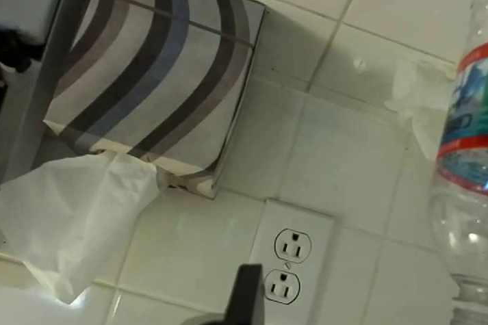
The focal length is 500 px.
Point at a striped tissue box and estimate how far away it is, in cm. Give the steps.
Pixel: (153, 81)
Edges: (73, 44), (239, 100)
Apparent size = √((239 − 73)² + (100 − 44)²) = 175 px
Physical size ≈ 11.7 cm
Depth = focal length × physical size / apparent size = 500 × 11.7 / 175 = 33.4 cm
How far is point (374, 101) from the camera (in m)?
0.468
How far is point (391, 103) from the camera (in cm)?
38.8
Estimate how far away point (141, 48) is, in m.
0.346
